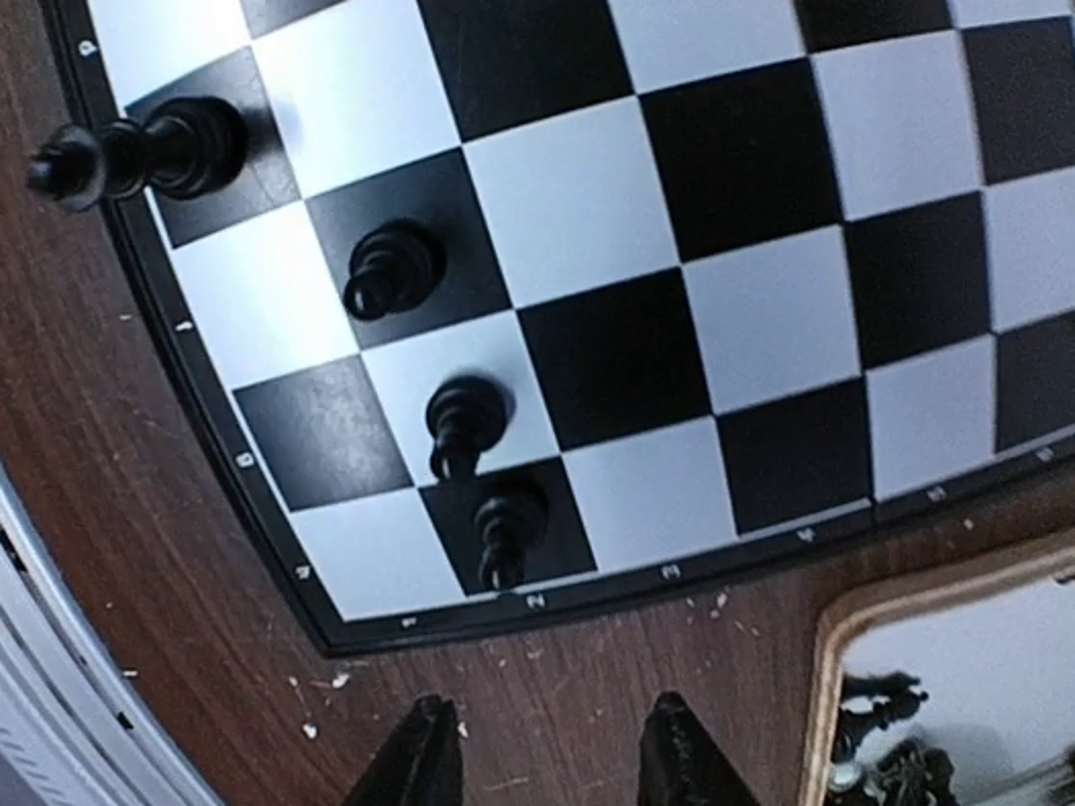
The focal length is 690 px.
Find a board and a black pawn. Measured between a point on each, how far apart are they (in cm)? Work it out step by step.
Board: pixel (774, 180), depth ~ 11.7 cm
Black pawn: pixel (396, 262), depth ~ 11.6 cm
Offset across the image ~ 6.8 cm
Depth offset = 11.7 - 11.6 = 0.1 cm
Total distance = sqrt(offset across the image**2 + depth offset**2) = sqrt(6.8**2 + 0.1**2) = 6.8 cm
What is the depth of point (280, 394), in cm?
13.6
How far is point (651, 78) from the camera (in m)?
0.11
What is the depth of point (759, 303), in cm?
12.5
